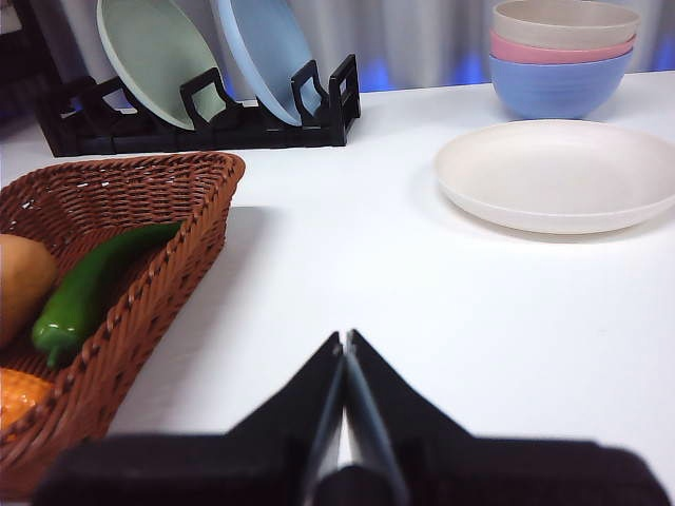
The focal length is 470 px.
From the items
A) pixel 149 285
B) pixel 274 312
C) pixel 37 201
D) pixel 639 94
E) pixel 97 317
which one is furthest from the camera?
pixel 639 94

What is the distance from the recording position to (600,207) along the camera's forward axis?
380 millimetres

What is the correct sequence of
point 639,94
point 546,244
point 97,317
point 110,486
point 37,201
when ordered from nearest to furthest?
1. point 110,486
2. point 97,317
3. point 546,244
4. point 37,201
5. point 639,94

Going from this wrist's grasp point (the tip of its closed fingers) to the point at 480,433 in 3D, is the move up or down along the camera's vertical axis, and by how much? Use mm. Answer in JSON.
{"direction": "down", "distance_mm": 57}

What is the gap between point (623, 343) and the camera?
0.863ft

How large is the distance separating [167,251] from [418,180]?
0.888 ft

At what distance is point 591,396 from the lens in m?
0.237

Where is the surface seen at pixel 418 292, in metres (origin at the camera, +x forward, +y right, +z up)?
(0.321, 0.049, -0.028)

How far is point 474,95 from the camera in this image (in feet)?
2.247

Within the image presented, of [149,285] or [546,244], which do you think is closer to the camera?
[149,285]

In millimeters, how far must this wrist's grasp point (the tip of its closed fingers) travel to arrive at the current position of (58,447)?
146

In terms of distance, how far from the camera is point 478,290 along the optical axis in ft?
1.034

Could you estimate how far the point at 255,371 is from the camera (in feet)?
0.910

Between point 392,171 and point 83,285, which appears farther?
point 392,171

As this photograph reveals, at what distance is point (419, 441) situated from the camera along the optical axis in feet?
0.200

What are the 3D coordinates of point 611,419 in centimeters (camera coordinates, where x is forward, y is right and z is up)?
(22.6, 12.5, -7.9)

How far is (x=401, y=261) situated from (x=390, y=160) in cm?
20.0

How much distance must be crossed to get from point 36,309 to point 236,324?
0.120 metres

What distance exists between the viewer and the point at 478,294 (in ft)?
1.021

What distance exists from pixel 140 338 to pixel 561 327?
241 millimetres

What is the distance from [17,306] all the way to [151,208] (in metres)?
0.156

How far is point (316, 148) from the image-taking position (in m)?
0.581

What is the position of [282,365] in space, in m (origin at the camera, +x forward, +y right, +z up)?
(0.279, -0.037, -0.067)

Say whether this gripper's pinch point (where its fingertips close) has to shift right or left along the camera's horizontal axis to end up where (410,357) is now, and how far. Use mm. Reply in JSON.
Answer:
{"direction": "right", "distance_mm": 36}

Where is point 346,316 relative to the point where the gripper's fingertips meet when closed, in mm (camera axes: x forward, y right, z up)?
(185, -1, -13)

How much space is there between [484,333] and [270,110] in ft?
1.224

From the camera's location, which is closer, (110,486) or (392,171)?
(110,486)
